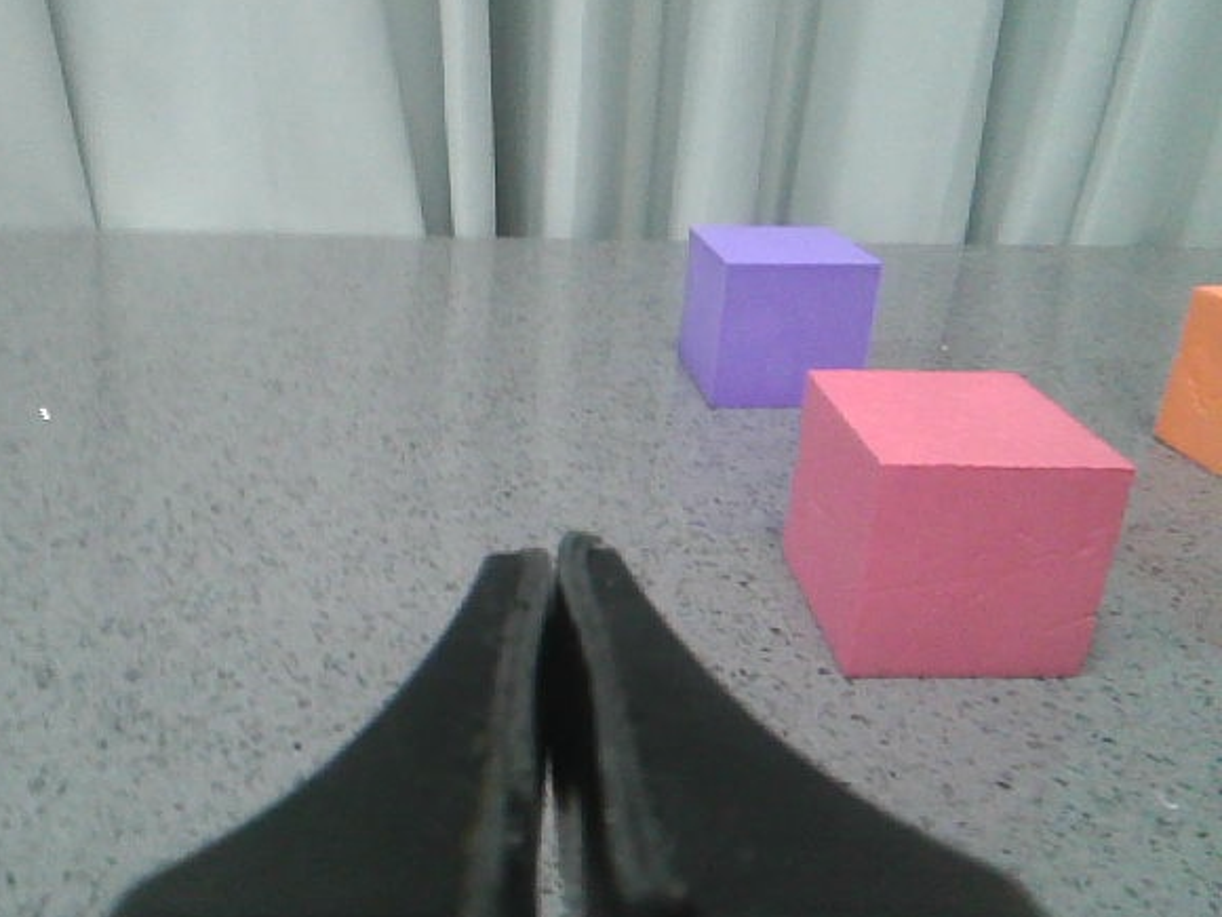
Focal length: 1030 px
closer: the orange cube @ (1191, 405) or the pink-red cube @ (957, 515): the pink-red cube
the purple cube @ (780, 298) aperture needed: 7.9 centimeters
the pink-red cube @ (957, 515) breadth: 8.5 centimeters
